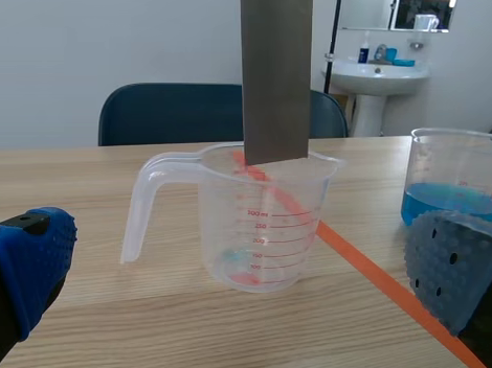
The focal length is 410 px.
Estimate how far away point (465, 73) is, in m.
2.217
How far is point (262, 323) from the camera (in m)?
0.260
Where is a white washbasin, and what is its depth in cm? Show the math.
Position in the image: (355, 78)
Endpoints: (332, 75), (421, 83)
Apparent span = sqrt((421 - 332)^2 + (83 - 75)^2) = 89 px
Actual span ≈ 45.9 cm
Distance from the camera = focal length * actual span / apparent span = 410 * 45.9 / 89 = 211.4 cm
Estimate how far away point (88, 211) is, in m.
0.406
